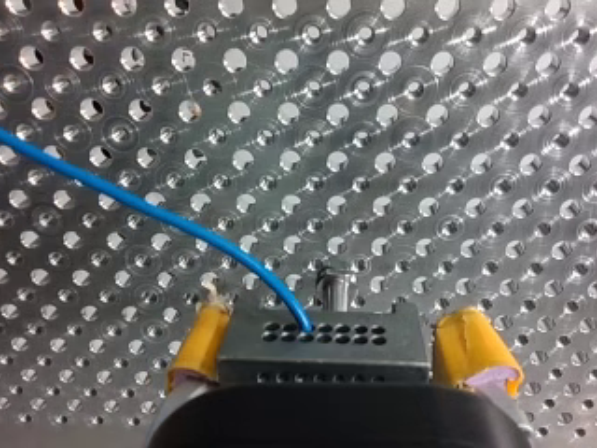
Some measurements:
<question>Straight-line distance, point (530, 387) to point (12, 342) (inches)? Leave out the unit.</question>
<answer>10.5</answer>
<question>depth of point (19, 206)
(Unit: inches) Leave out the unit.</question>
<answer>10.2</answer>
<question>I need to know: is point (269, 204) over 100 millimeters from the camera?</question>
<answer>yes</answer>
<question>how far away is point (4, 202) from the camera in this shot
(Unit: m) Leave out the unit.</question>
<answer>0.259</answer>
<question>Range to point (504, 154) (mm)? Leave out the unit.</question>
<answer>229</answer>
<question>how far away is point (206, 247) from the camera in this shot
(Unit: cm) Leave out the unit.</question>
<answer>26.0</answer>
